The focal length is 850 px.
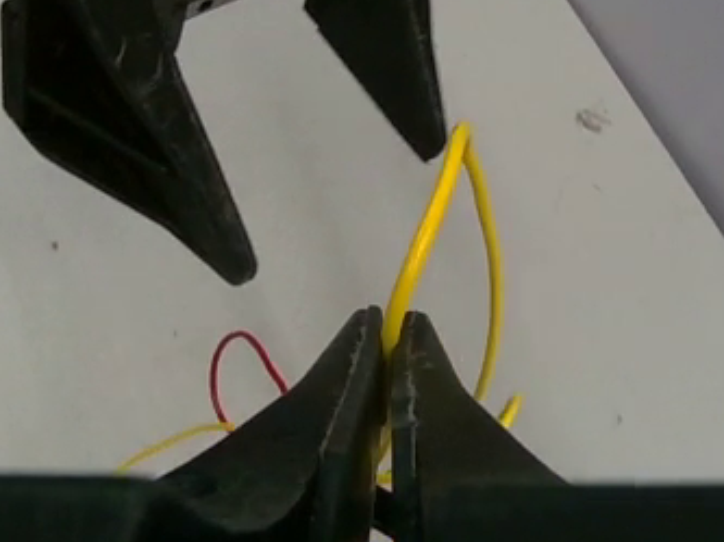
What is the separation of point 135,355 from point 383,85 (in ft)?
1.095

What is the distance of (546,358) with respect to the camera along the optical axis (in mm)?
609

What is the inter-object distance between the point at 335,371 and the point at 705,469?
54.4 cm

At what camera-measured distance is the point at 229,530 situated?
0.042 m

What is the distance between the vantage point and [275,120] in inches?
26.65

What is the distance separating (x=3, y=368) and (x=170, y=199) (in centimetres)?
36.2

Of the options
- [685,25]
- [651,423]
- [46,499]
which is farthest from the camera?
[685,25]

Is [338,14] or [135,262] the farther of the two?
[135,262]

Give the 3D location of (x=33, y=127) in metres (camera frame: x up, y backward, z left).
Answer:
(0.043, -0.257, 0.097)

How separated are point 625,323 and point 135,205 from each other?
0.459 meters

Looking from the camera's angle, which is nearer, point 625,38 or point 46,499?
point 46,499

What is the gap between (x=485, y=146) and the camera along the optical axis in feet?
2.269

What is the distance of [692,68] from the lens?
2.211 ft

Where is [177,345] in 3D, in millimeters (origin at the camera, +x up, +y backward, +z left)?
(-49, -580, 122)

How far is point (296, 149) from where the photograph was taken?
2.190ft

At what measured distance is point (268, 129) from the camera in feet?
2.204

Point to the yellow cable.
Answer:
[438, 223]

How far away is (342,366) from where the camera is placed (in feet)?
0.376
